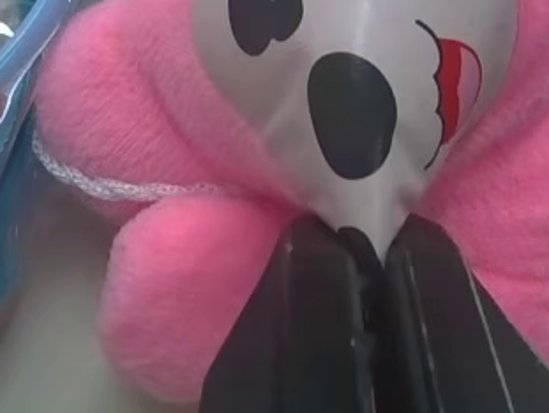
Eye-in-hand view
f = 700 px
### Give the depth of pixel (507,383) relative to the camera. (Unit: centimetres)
Its depth is about 6.3 centimetres.

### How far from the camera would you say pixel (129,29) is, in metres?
I'd say 0.108 metres.

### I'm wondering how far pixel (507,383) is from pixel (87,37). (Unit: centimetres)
Just about 8.3 centimetres.

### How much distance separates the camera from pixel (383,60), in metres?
Somewhere near 0.083 metres.

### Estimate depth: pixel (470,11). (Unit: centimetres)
Approximately 9.0 centimetres.

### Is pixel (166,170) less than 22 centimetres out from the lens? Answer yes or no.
Yes

